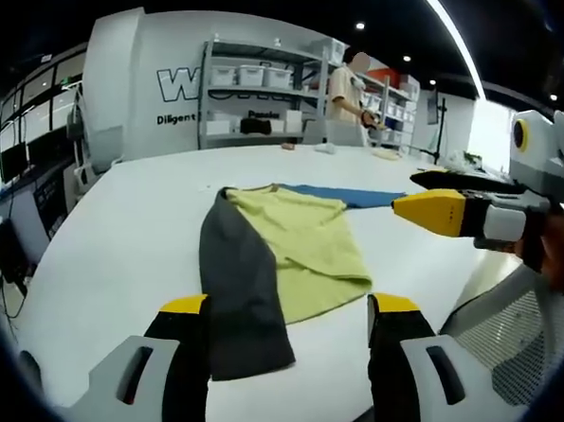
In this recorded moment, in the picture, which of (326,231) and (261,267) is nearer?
(261,267)

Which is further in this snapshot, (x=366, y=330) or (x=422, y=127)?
(x=422, y=127)

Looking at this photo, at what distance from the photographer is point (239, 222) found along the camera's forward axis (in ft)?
1.183

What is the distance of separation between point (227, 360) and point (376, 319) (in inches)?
6.25

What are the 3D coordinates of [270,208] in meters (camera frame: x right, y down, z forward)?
(-0.025, -0.005, 0.436)

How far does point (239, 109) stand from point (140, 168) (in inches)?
84.17

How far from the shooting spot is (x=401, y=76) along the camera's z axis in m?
3.488

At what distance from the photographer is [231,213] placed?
38.0cm

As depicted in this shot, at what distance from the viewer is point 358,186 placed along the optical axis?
63.7 cm

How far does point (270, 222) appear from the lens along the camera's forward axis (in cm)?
39.4

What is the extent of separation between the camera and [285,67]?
244.9cm

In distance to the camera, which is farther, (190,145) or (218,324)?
(190,145)

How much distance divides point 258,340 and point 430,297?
0.256 m

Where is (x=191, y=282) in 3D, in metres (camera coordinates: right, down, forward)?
(-0.126, 0.099, 0.248)

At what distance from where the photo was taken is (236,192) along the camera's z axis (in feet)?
1.454

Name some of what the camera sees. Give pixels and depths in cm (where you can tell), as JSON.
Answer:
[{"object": "white table", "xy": [118, 227]}, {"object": "blue sleeve", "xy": [350, 195], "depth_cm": 56.1}, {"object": "person", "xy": [350, 99], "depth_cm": 147.8}, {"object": "grey sleeve", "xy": [239, 284], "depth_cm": 23.6}]

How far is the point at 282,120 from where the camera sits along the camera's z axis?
2440mm

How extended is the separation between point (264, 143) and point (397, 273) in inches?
104.66
